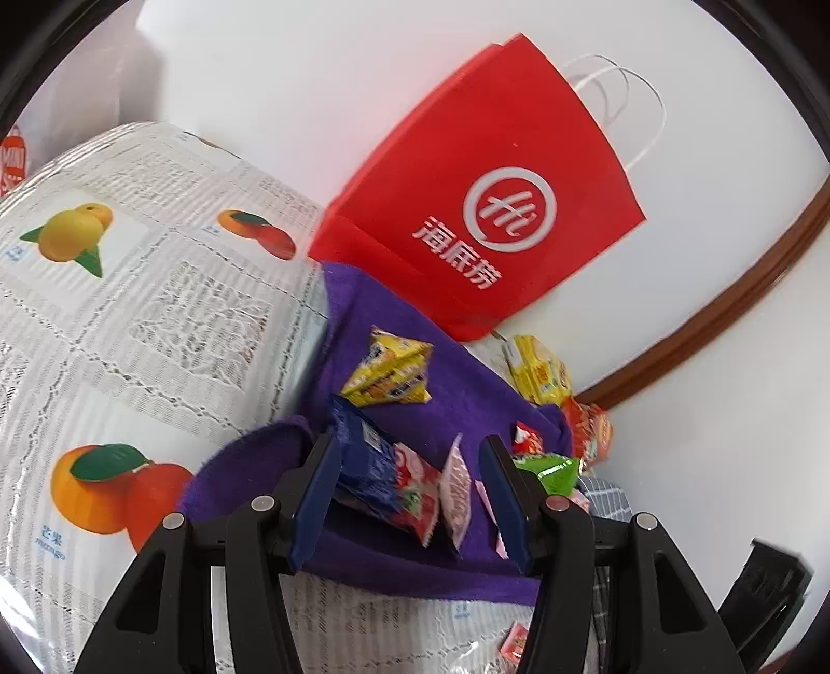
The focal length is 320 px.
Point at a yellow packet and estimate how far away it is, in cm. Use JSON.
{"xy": [393, 370], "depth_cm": 18.7}
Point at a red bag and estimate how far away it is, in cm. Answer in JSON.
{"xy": [499, 185], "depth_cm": 22.5}
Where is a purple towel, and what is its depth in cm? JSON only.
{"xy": [358, 551], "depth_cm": 11.9}
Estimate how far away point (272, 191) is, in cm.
29.1
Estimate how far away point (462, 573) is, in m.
0.147
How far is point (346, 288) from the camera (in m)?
0.221
